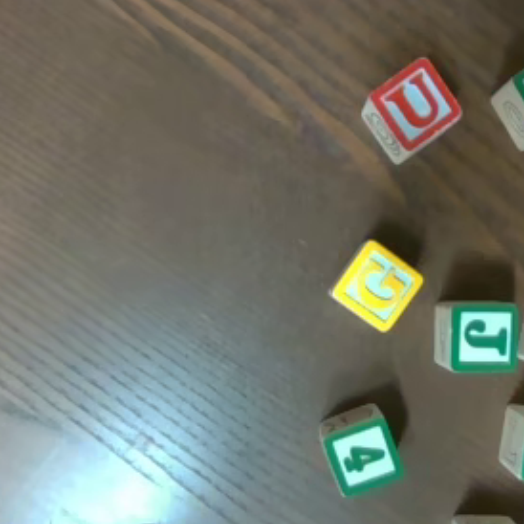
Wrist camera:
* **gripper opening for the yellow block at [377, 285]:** 3 cm
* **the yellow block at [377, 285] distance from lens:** 27 cm
